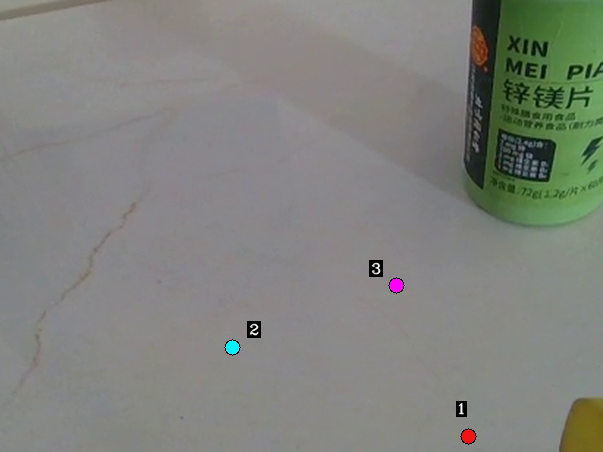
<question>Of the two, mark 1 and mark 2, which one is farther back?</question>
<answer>mark 2</answer>
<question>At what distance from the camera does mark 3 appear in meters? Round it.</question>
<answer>0.20m</answer>
